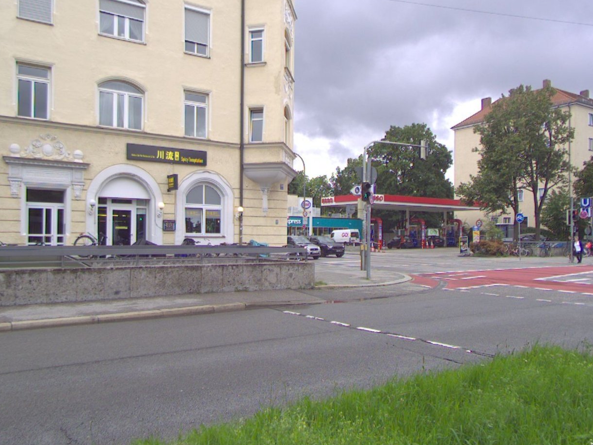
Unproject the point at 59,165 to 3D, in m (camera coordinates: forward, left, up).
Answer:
(17.13, 8.86, 2.06)

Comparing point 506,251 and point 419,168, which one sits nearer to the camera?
point 506,251

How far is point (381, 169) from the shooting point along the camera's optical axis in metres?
80.2

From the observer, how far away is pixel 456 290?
13.8m

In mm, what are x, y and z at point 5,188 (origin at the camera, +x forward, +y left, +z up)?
(16055, 10328, 1166)

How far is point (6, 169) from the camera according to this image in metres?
16.1

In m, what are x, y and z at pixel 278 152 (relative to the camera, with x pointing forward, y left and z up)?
(21.52, 0.86, 3.03)

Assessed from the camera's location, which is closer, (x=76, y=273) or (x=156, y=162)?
(x=76, y=273)

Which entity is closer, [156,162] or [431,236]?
[156,162]

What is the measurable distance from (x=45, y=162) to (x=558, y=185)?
5353 centimetres

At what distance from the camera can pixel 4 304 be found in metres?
8.85

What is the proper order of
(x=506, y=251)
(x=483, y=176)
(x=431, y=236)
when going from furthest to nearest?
(x=431, y=236) > (x=483, y=176) > (x=506, y=251)

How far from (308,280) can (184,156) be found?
934 cm

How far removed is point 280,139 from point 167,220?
695 centimetres

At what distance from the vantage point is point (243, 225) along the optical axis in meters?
21.8

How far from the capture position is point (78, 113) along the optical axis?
1757 centimetres

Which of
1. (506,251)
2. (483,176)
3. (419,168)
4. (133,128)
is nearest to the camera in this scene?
(133,128)

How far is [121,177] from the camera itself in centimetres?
1876

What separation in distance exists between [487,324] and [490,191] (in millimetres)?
34594

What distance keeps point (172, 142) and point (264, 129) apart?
167 inches

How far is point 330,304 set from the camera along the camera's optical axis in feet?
34.5

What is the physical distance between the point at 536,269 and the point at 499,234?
17.4m

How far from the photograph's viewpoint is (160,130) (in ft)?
63.8
